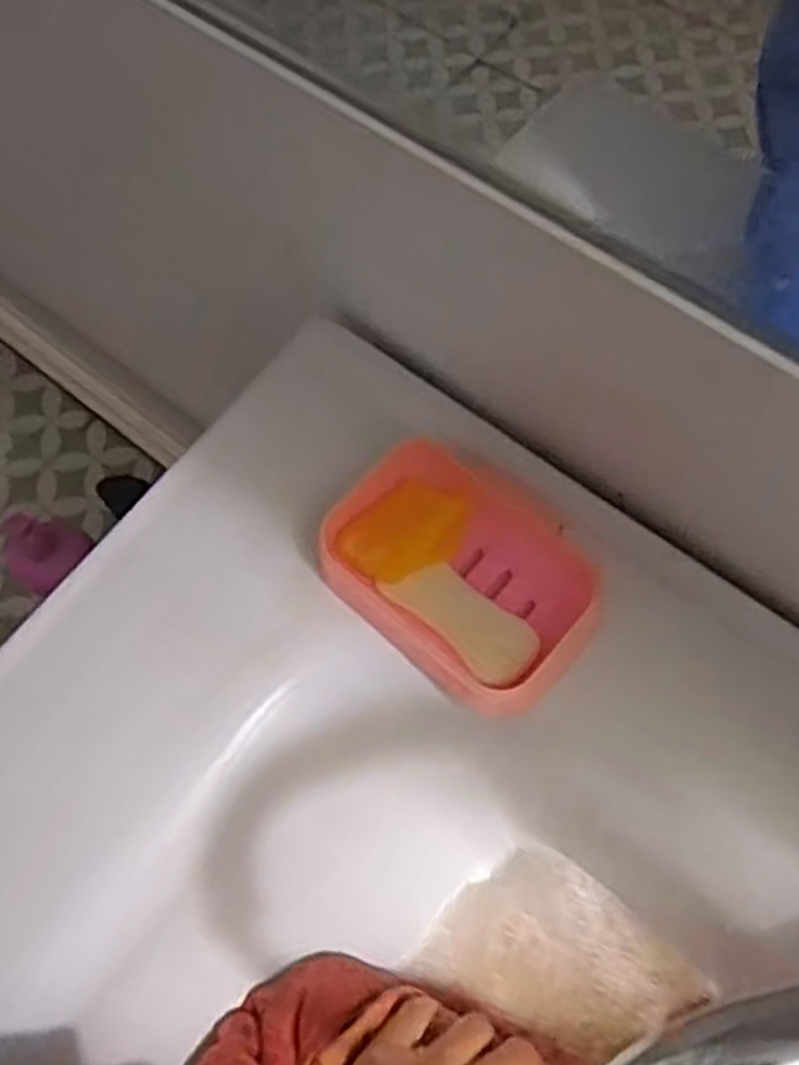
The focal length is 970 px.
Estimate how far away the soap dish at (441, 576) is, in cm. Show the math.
Endpoints: (362, 476), (571, 666)
Physical size ≈ 13.3 cm
Size in the image = √((571 − 362)² + (666 − 476)²) = 282 px
Distance = focal length × physical size ÷ size in the image = 970 × 13.3 ÷ 282 = 45.7 cm
